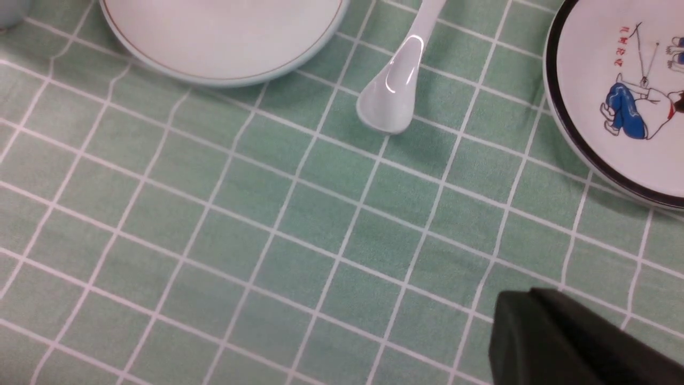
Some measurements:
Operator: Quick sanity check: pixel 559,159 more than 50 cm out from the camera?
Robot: no
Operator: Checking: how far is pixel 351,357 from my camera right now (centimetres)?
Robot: about 31.4 cm
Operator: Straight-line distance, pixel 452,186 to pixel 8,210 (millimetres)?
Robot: about 301 mm
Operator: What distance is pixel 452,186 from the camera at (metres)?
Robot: about 0.341 m
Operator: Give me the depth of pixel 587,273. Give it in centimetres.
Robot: about 33.3 cm
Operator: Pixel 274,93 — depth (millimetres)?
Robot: about 350 mm
